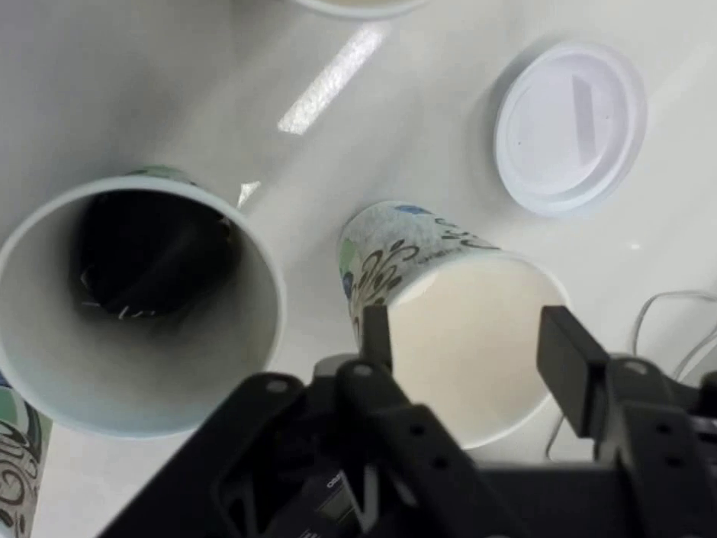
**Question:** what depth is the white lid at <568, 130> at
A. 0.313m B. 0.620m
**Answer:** A. 0.313m

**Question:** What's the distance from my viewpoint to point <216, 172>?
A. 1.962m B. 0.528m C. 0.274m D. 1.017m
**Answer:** C. 0.274m

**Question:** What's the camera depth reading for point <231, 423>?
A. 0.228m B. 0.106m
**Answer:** B. 0.106m

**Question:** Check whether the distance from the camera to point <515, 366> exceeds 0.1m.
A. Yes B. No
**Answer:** A. Yes

